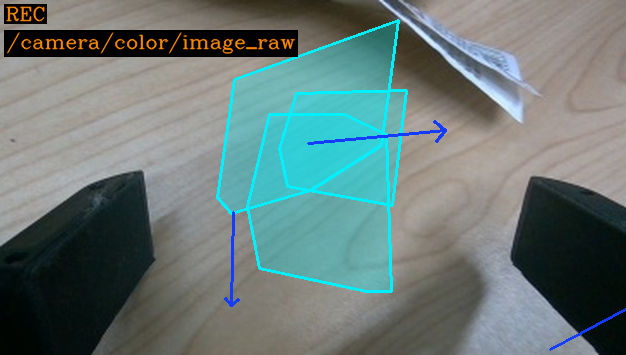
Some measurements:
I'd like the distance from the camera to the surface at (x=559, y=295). About 76 mm.
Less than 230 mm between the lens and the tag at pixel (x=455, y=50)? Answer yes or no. Yes.
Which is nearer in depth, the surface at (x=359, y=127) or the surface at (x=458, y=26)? The surface at (x=359, y=127).
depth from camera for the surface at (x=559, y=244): About 75 mm.
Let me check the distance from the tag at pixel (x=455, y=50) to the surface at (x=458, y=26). About 33 mm.
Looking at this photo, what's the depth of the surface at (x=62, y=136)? About 103 mm.
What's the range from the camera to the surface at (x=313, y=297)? About 96 mm.
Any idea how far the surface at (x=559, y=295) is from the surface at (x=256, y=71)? About 100 mm.
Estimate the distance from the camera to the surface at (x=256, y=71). About 121 mm.
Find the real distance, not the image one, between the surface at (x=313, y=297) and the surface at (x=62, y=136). About 84 mm.
